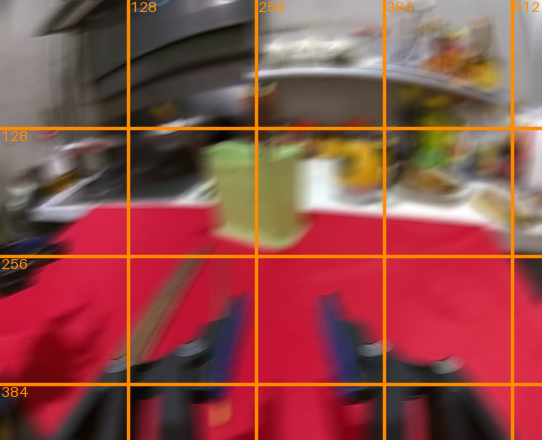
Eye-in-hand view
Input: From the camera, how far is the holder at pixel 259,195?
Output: 12.9 in.
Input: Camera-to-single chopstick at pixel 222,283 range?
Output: 11.7 in.
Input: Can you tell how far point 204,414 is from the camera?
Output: 6.1 in.
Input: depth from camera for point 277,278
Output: 11.9 in.
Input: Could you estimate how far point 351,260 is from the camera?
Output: 12.5 in.
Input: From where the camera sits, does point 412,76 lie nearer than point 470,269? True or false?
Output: False.
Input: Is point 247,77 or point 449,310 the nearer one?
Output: Point 449,310.
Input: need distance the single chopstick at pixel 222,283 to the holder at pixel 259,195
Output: 4.9 in.
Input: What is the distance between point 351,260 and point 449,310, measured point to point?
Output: 5.8 in.
